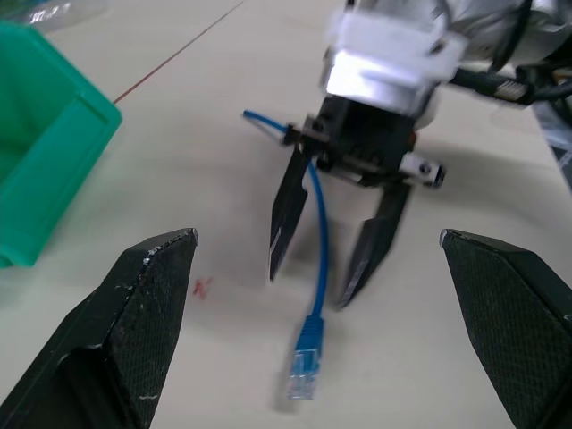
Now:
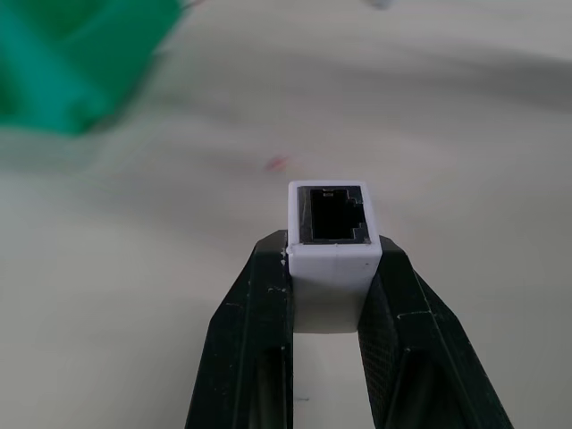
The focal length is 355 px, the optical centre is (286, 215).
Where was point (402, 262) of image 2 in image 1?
on the gripper
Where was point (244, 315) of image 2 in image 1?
on the gripper
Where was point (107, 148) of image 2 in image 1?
[44, 272]
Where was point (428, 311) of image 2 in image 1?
on the gripper
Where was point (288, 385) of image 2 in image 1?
on the gripper
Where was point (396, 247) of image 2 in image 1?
on the gripper
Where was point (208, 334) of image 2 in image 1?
on the gripper
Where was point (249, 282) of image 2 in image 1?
on the gripper
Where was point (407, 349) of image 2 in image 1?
on the gripper
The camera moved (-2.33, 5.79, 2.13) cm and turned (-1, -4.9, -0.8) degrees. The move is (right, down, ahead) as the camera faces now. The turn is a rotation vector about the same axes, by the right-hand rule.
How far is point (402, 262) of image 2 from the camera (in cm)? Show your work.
In image 1: it moves with the camera, so can't triangulate
Depth by eye ≈ 7.2 cm
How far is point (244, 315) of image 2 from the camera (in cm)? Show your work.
In image 1: it moves with the camera, so can't triangulate
Depth by eye ≈ 6.3 cm
